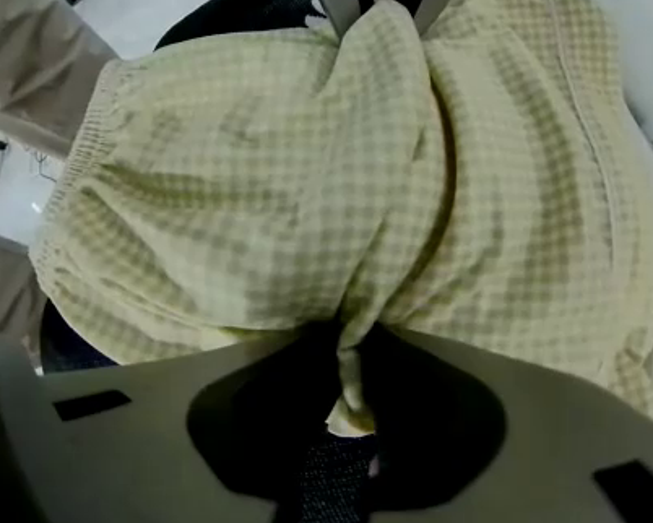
1. What is the distance between the camera and the spot at <535, 142> in centimeters? Just the number.
9.8
2. Taking 5 centimetres as the threshold, is the spot at <205, 181> beyond it from the camera?
yep
3. I'd like the distance from the camera to the shorts @ <351, 377>. (in centimeters) Just the number.
11.0
4. Check whether the distance from the camera to the spot at <502, 169> is below 5.2 centimetres.
nope
5. Judging from the image, how far is the spot at <314, 65> from the shorts @ <351, 377> in centimeters? Just the number.
15.6
